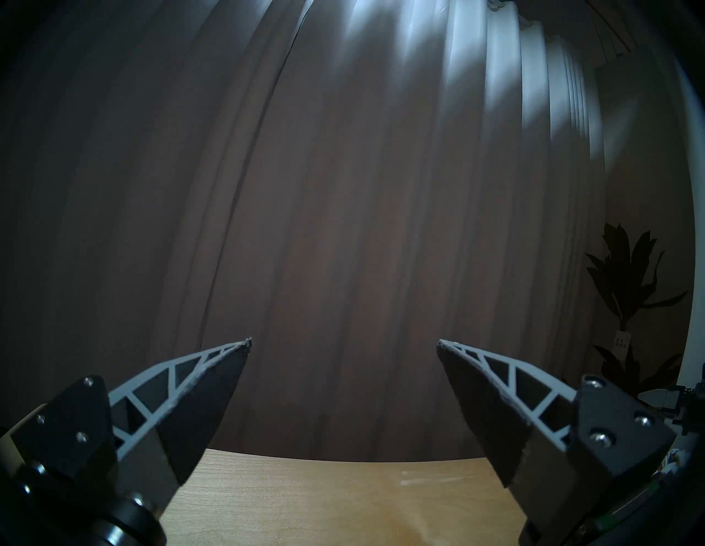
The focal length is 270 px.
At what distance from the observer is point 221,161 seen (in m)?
0.79

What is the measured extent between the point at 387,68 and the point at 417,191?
497 mm

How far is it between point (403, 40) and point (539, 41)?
97.1cm

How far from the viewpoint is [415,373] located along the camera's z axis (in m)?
0.96

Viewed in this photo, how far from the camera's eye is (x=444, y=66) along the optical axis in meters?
1.00

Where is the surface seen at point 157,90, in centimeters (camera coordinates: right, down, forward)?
(-61.2, -58.1, 71.9)

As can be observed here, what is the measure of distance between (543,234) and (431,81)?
83.8cm

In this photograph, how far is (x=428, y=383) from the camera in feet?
3.20

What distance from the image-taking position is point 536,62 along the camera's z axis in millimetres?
1179

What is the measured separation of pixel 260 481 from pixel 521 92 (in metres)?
1.69

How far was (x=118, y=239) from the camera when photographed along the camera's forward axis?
0.71m

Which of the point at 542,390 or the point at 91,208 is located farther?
the point at 91,208

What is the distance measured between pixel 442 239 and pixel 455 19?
3.617ft

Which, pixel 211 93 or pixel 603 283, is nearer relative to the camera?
pixel 211 93

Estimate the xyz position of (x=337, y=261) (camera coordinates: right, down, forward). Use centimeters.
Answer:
(-3.4, -3.3, 87.7)

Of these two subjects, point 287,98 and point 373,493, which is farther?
point 287,98

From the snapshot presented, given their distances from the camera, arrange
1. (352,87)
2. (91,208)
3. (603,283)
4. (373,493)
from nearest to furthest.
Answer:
(373,493), (91,208), (352,87), (603,283)

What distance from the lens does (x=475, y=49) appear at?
1041 millimetres

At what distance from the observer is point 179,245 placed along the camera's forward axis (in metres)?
0.75

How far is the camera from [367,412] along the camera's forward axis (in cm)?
91.9

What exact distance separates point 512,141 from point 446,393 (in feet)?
3.65

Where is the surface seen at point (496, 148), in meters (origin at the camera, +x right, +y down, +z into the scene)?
(0.638, -0.531, 1.073)

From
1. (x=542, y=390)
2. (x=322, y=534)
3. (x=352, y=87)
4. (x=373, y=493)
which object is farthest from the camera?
(x=352, y=87)
